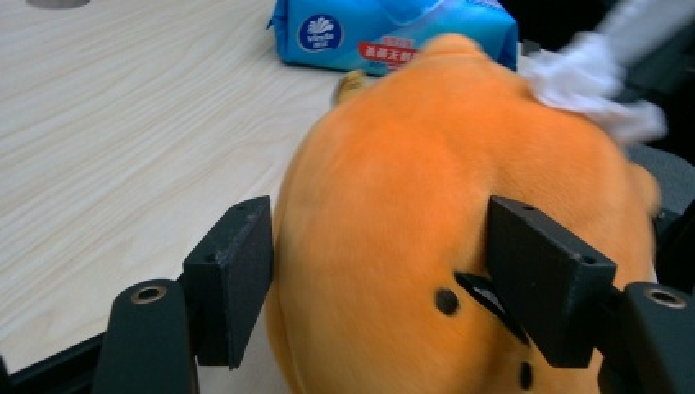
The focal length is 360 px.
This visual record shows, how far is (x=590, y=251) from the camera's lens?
2.65 inches

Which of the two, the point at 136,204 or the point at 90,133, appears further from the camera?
the point at 90,133

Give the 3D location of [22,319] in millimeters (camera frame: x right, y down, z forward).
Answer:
(-129, 48, 140)

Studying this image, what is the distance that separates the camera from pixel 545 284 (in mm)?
72

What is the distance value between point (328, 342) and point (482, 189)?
0.055 meters

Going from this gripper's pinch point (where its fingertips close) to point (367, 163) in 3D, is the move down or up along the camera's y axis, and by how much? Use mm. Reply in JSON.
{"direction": "up", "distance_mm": 18}

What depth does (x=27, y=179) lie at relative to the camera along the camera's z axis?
0.610ft

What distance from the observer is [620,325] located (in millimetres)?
61

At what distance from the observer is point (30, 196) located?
0.180 meters

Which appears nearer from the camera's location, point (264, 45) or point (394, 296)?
point (394, 296)

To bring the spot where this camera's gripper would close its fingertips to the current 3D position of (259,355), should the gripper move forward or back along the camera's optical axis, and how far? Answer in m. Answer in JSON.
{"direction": "forward", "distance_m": 0.029}

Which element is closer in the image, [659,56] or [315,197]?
[315,197]

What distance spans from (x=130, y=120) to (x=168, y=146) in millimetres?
37

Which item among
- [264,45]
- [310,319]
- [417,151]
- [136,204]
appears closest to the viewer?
[310,319]

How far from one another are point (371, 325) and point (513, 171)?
5.6cm

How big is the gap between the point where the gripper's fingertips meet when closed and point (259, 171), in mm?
120

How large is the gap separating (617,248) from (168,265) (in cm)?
17.0

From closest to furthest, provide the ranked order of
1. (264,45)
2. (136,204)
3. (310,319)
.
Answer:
(310,319)
(136,204)
(264,45)

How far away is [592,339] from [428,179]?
5.2 cm

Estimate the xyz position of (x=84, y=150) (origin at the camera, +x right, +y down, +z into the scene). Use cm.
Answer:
(-15.4, -2.8, 20.6)

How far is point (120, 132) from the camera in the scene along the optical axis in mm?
220

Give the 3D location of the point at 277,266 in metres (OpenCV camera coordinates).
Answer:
(-0.019, 0.019, 0.096)

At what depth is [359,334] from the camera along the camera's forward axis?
93 mm

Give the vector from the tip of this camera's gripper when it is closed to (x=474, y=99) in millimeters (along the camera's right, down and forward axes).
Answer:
(33, -40, 5)

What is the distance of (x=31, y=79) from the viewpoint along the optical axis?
0.244 m

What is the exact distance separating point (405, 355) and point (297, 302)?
3.1cm

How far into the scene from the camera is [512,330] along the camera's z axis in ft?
0.272
